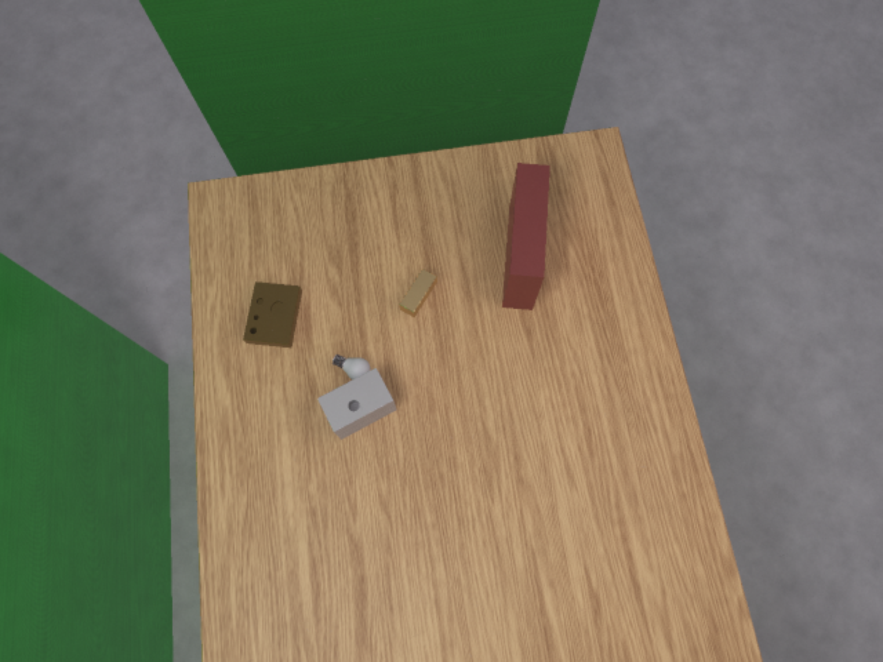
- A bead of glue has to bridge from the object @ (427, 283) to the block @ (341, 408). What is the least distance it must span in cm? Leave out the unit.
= 8.4
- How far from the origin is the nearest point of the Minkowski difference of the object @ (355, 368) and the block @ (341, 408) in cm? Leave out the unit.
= 0.5
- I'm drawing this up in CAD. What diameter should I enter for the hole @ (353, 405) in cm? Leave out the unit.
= 1.2
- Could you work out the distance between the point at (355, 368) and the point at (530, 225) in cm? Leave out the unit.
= 25.0
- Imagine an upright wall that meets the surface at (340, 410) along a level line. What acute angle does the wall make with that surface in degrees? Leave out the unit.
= 90
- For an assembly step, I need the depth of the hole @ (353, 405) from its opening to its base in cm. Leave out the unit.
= 1.3
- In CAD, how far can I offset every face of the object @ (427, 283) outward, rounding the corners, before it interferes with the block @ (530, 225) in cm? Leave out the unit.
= 8.1
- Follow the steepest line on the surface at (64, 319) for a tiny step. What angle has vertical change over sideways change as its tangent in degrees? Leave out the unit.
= 90
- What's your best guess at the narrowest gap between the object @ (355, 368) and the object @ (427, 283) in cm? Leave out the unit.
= 7.6
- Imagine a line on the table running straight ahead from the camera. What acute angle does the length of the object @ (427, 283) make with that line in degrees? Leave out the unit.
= 32
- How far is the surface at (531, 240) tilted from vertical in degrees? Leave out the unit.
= 90
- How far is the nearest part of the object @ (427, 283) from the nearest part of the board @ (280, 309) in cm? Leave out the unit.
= 12.1
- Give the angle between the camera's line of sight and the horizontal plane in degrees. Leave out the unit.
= 72
